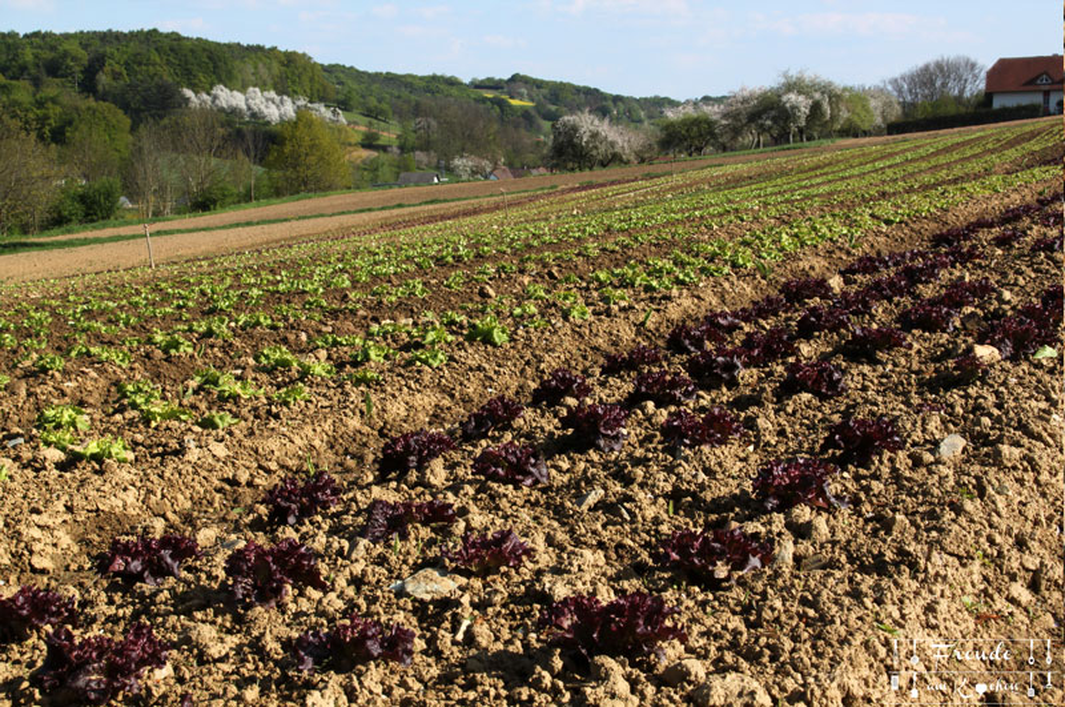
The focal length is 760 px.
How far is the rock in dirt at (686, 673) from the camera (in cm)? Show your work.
Opposite edges: (660, 673), (706, 670)
True size ≈ 22.4 cm
Apparent size = √((706 − 660)² + (673 − 670)²) = 46 px
Depth = focal length × true size / apparent size = 760 × 22.4 / 46 = 370.1 cm
